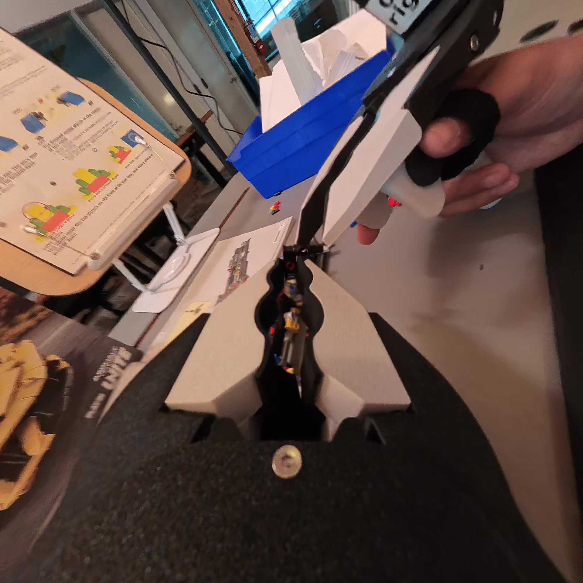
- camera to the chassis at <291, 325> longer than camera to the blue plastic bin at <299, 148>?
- Nope
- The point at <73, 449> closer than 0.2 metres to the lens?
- Nope
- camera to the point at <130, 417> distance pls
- It's 0.061 metres away.
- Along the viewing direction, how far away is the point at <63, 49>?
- It's about 2.977 metres away.
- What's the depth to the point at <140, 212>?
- It's roughly 0.396 metres from the lens.
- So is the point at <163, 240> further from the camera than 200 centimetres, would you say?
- Yep
